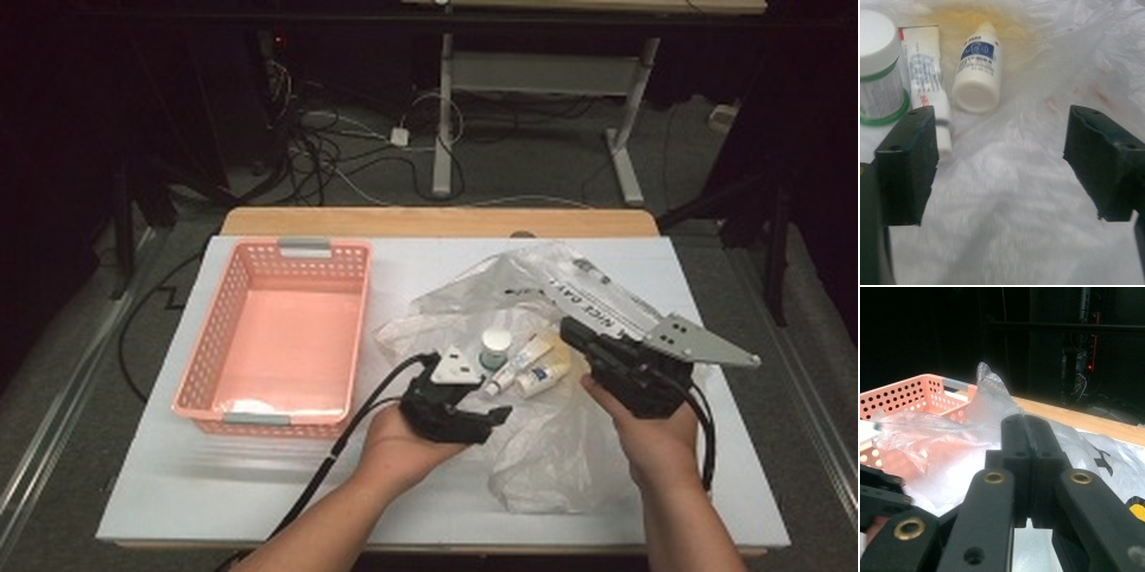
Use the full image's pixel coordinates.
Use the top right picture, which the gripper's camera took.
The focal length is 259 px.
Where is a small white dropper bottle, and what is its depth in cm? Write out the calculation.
Location: (976, 71)
Edge pixels: (959, 68), (1000, 68)
Apparent span = 1000 - 959 = 41 px
Physical span: about 2.8 cm
Distance from the camera = focal length * physical span / apparent span = 259 * 2.8 / 41 = 17.7 cm
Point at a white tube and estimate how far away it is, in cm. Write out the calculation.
Location: (925, 71)
Edge pixels: (912, 94), (943, 90)
Apparent span = sqrt((943 - 912)^2 + (94 - 90)^2) = 31 px
Physical span: about 2.0 cm
Distance from the camera = focal length * physical span / apparent span = 259 * 2.0 / 31 = 16.7 cm
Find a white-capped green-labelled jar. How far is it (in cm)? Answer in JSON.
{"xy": [861, 65], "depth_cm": 12.5}
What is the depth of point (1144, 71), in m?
0.219
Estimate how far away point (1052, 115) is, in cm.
18.5
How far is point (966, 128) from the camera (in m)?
0.169
